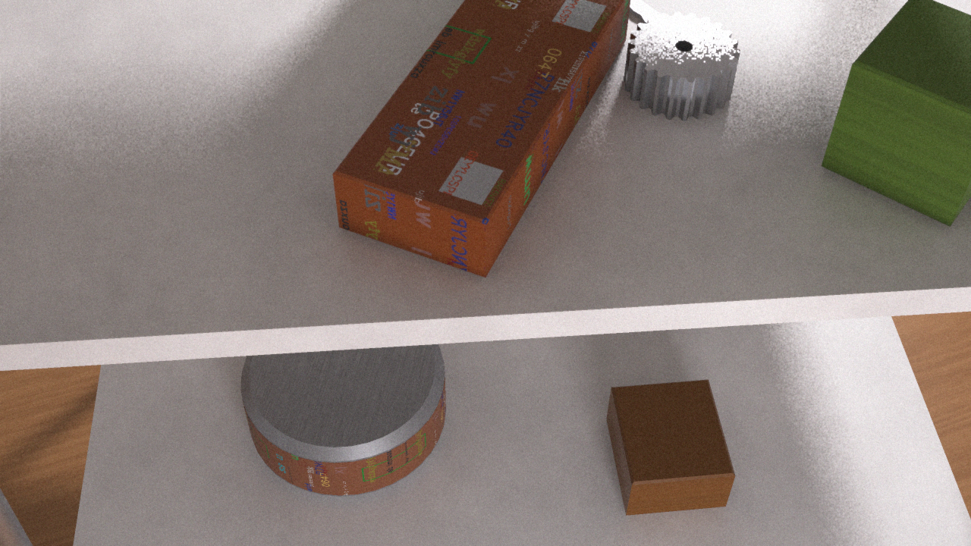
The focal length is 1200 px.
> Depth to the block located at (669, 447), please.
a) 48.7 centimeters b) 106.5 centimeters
a
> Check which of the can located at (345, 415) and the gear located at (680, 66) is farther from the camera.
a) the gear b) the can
b
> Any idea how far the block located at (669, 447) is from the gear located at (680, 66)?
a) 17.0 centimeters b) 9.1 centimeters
a
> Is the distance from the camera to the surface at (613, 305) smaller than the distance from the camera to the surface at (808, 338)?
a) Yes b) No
a
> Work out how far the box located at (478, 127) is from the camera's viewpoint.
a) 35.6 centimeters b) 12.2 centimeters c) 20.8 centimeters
a
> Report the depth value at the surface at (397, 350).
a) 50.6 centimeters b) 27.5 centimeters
a
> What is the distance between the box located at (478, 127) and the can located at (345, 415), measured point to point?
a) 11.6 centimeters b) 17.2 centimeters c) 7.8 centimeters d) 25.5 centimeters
b
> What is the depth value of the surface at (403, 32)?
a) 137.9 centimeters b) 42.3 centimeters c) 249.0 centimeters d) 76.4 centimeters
b
